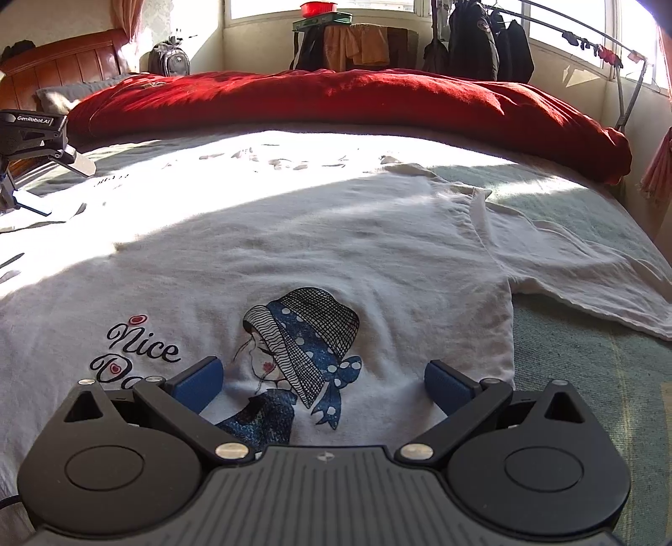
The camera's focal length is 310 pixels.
Is the surface at (436, 44) more remote from the camera than the surface at (96, 234)?

yes

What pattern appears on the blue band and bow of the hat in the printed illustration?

The blue band and bow are patterned with white dots.

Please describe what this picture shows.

A gripper with two dark fingers faces a printed white garment spread out on a bed, with a rolled red cover behind it and clothes hanging near the windows of a sunlit room.

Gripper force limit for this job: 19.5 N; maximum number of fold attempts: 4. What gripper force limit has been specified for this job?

The specified gripper force limit is 19.5 N.

depth from camera for the white T-shirt @ (336, 234)
(in m)

0.238 m

